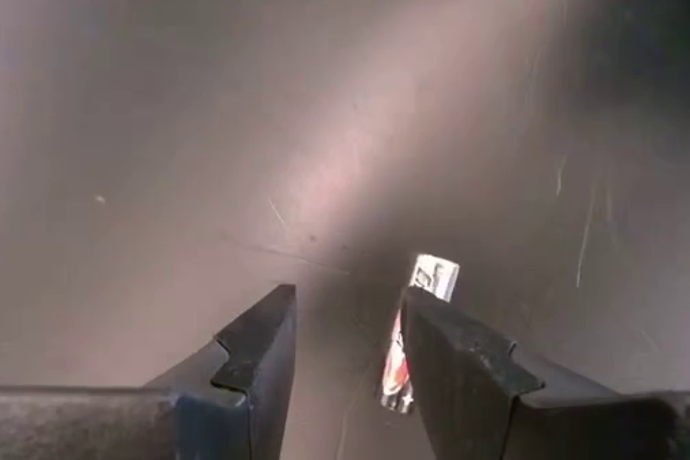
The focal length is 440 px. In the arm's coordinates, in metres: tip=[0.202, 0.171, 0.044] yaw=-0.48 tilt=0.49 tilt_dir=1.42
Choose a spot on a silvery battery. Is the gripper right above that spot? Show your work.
Silvery battery: pixel (434, 272)
Where the gripper would land: (358, 302)
Gap right in the picture ≈ 0.024 m
Gap up in the picture ≈ 0.009 m
Picture right, in the arm's axes = (cos(yaw), sin(yaw)) = (cos(-0.48), sin(-0.48)) = (0.887, -0.462)
Picture up, in the arm's axes = (-sin(yaw), cos(yaw)) = (0.462, 0.887)
Move = gap right · picture right + gap up · picture up = 0.024 · (0.887, -0.462) + 0.009 · (0.462, 0.887) = (0.025, -0.003) m
Goal = tip + move = (0.202, 0.171) + (0.025, -0.003) = (0.227, 0.168) m
Distance to move = √(0.025² + (-0.003)²) = 0.025 m
Lined up (within 0.02 m)? 0.025 ≥ 0.02, so no
